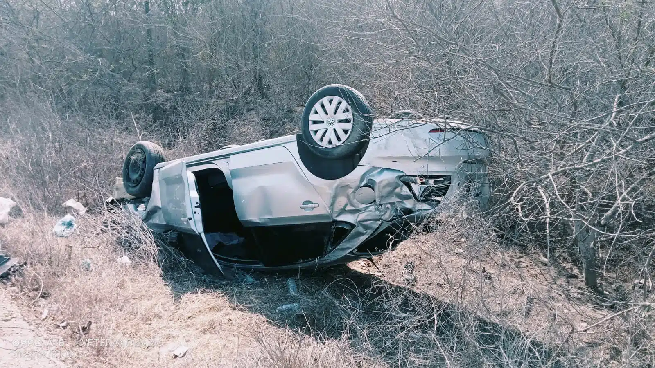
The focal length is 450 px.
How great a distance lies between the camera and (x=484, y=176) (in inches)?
160

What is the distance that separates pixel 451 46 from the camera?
168 inches

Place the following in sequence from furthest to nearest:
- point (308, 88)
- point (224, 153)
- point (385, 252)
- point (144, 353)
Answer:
point (308, 88) > point (224, 153) > point (385, 252) > point (144, 353)

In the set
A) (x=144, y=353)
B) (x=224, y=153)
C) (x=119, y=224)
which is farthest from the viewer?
(x=119, y=224)

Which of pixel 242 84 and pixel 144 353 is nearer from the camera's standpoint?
pixel 144 353

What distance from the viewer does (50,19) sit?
44.5ft

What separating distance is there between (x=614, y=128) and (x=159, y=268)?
15.6ft

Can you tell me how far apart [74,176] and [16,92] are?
6145 mm

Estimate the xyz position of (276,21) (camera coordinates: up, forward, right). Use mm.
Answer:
(4278, 11914, -1337)

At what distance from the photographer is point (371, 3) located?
5539 millimetres

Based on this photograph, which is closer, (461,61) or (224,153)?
(461,61)

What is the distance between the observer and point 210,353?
11.8ft

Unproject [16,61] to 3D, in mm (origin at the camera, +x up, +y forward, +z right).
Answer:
(3476, 12922, -8832)

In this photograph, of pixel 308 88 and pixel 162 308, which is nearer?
pixel 162 308

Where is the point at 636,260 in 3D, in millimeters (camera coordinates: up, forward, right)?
(-741, 4410, 3003)

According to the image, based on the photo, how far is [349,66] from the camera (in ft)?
27.9

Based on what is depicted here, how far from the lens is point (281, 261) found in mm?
5113

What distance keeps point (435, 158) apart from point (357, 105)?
0.83 m

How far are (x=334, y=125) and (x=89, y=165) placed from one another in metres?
6.66

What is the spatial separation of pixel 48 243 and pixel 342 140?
3667 mm

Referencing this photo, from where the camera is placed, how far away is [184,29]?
1302cm

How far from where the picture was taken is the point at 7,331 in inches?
149

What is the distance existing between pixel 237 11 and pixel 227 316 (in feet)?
32.7
